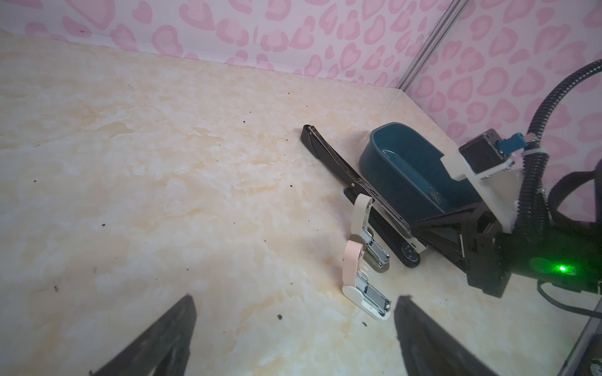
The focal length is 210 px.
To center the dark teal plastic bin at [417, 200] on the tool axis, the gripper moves 20.0 centimetres right and 7.9 centimetres down.
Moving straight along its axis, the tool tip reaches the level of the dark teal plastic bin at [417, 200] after 22.5 centimetres.
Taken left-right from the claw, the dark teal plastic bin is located 20.0 centimetres right.
